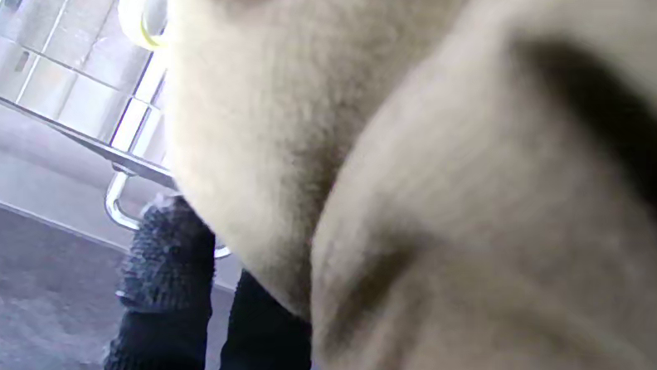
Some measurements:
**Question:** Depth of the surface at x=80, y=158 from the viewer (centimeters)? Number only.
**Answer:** 29

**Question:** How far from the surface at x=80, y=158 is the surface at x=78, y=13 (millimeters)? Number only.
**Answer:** 89

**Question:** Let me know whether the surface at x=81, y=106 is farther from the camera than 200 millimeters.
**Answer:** Yes

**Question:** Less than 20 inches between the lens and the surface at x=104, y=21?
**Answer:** Yes

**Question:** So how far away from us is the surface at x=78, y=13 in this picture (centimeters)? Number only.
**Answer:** 28

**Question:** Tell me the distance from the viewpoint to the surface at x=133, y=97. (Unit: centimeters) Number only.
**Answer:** 30

